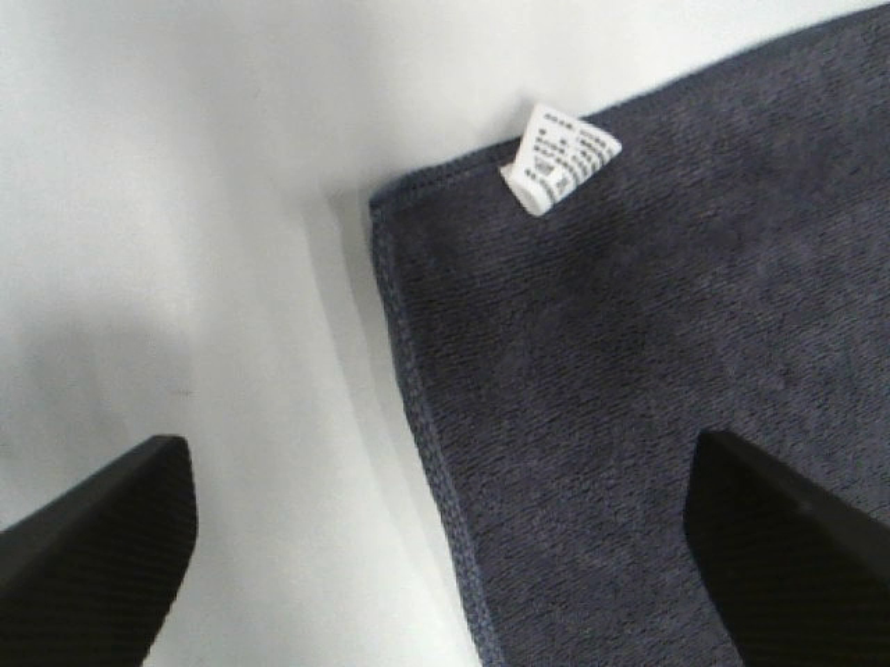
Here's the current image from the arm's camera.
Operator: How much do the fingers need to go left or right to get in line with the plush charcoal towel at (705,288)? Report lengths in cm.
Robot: right 6.9 centimetres
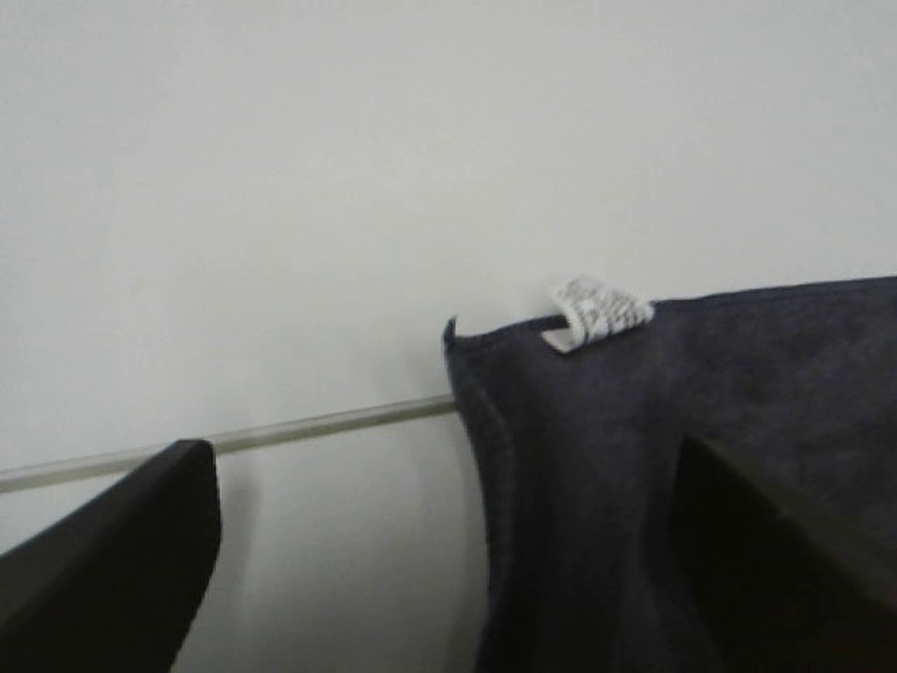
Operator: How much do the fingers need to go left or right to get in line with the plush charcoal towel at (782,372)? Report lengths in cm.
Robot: right 9.4 centimetres
